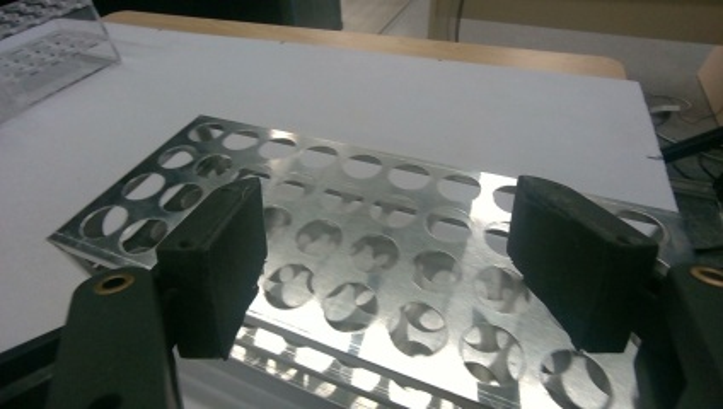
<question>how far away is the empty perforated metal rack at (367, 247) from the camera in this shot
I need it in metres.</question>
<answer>0.142 metres.</answer>
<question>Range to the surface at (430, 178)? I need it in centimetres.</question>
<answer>16.9 centimetres.</answer>
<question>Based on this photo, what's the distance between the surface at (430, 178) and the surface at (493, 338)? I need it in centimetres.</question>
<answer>7.6 centimetres.</answer>
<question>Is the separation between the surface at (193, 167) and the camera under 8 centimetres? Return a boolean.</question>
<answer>False</answer>
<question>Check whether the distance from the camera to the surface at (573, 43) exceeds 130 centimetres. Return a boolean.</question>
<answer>True</answer>
